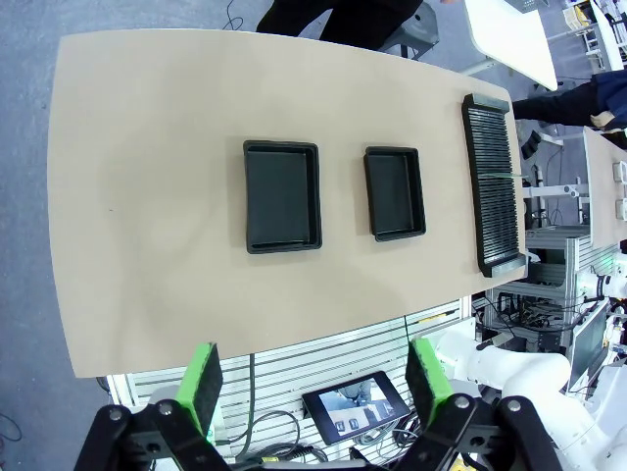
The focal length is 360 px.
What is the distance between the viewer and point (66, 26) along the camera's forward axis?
1.056m

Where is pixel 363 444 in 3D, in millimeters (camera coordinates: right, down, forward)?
(141, 584, 881)

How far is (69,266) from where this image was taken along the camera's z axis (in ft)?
1.542

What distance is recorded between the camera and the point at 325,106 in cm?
66.0

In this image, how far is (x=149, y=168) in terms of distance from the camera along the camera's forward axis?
0.524m

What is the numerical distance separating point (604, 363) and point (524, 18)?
2254 mm

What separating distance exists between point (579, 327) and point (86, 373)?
6.842 ft

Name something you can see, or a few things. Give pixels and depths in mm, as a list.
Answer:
- long black rack [492, 226]: 865 mm

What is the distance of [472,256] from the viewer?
86.4 centimetres

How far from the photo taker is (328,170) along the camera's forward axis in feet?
2.193

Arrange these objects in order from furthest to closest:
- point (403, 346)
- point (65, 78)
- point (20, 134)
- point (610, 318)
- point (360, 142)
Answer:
point (610, 318)
point (20, 134)
point (403, 346)
point (360, 142)
point (65, 78)

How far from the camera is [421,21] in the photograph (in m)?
1.386

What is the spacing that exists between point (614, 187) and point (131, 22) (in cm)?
264.9

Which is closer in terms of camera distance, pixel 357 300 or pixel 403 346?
pixel 357 300

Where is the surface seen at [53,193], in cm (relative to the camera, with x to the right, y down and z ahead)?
(-41.9, -7.3, 45.3)

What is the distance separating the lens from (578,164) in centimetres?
305.5

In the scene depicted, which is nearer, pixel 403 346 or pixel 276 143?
pixel 276 143

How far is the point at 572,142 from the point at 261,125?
3.831 meters
